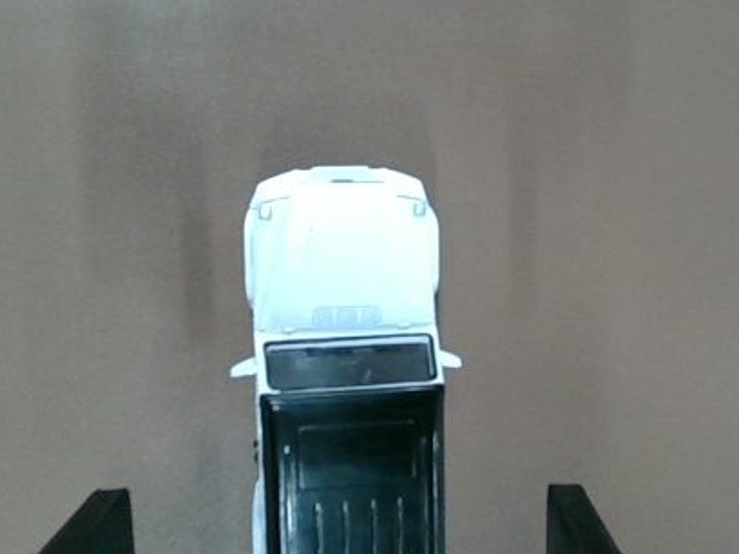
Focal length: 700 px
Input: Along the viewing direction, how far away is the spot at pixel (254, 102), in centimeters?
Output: 19.9
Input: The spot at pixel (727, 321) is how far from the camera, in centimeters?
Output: 22.5
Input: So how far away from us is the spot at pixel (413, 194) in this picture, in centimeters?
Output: 18.6
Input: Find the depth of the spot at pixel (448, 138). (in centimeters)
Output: 20.6
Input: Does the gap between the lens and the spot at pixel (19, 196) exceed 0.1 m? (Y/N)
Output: Y
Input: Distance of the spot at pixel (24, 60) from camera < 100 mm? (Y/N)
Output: N
